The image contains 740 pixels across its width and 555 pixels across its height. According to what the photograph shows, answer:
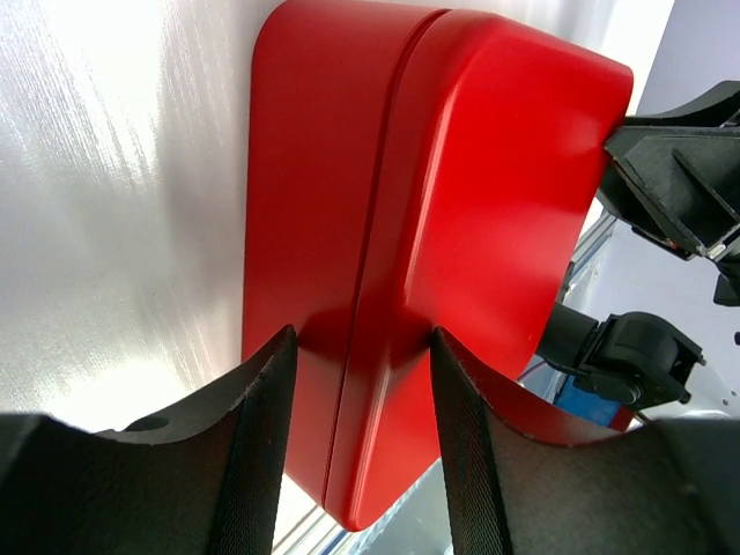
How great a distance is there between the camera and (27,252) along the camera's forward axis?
10.6 centimetres

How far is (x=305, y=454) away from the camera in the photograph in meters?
0.16

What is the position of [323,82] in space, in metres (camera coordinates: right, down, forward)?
(-0.012, -0.050, 0.114)

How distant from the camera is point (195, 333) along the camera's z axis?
15.5 cm

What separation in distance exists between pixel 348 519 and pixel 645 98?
2.182 feet

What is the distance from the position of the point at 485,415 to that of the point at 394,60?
77 mm

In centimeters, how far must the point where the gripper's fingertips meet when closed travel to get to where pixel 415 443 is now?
5.7

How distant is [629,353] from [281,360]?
0.40 metres

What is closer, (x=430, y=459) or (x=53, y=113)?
(x=53, y=113)

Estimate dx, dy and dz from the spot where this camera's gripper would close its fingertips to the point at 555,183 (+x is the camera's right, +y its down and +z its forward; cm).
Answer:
(7.6, -5.6, 2.9)

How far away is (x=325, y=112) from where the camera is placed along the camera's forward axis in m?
0.12

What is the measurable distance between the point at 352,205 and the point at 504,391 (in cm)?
5.9

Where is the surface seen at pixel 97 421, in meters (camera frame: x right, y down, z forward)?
(-0.084, 0.044, 0.139)

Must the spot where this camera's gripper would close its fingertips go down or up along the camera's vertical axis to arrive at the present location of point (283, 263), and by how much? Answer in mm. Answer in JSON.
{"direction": "up", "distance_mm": 23}

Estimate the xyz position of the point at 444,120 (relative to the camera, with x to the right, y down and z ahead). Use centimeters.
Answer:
(1.6, -3.5, 10.0)

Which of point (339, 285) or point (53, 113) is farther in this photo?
point (339, 285)

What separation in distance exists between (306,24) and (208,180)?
5.2 cm

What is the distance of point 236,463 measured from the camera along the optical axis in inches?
2.75

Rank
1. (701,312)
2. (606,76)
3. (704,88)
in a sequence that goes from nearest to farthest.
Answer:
1. (606,76)
2. (704,88)
3. (701,312)

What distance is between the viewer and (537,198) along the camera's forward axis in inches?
6.58

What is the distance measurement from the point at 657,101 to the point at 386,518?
610mm

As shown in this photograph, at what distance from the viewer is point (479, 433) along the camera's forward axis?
2.86 inches

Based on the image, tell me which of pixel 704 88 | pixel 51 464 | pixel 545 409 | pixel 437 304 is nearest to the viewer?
pixel 51 464

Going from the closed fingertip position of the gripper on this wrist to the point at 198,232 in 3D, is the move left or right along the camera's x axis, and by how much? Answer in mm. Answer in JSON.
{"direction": "left", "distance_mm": 50}

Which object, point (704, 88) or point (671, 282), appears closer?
point (704, 88)

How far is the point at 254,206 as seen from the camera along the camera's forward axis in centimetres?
14.5

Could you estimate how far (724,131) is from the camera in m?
0.21
